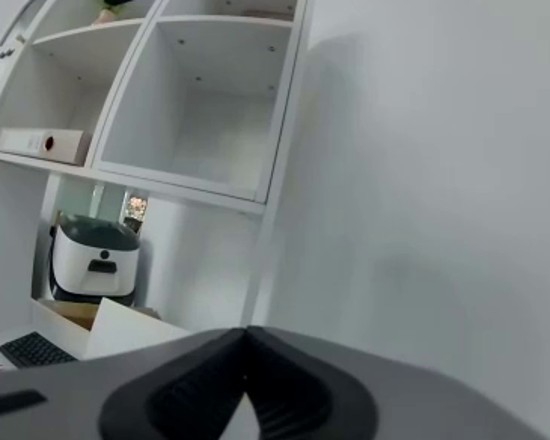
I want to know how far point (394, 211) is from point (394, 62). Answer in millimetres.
approx. 378 mm
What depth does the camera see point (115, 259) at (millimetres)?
approx. 1152 mm
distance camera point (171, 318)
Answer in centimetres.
approx. 106.0 cm
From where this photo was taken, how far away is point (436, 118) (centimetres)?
approx. 41.2 cm
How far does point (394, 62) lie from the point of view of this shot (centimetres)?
approx. 47.1 cm
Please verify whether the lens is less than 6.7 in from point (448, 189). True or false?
false
